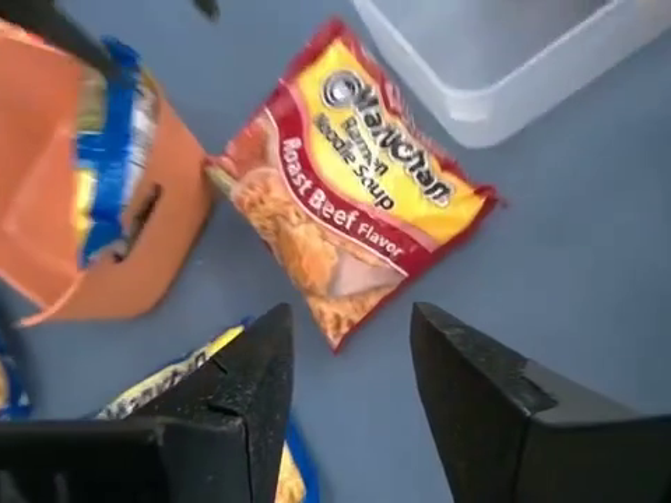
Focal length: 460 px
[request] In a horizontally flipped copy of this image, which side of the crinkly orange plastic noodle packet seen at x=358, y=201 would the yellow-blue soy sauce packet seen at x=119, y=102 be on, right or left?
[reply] Right.
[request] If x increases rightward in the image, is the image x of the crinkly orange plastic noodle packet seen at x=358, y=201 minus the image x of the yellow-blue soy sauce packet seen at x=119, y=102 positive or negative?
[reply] Positive.
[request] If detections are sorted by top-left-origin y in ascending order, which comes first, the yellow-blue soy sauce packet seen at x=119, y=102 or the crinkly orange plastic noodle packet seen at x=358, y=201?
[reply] The yellow-blue soy sauce packet.
